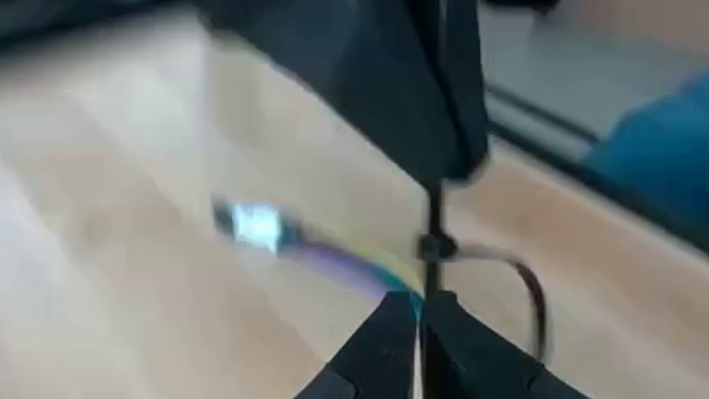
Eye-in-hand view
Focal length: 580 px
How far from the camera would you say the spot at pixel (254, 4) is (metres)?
Its depth is about 0.147 m.

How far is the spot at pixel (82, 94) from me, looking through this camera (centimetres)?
The spot at pixel (82, 94) sits about 31.3 cm away.

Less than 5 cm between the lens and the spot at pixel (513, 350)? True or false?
false

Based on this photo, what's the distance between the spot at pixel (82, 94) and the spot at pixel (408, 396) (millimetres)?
About 302 mm apart.

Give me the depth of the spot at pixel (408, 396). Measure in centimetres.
Its depth is about 6.5 cm.

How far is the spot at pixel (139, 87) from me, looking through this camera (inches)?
Looks like 12.6 in.

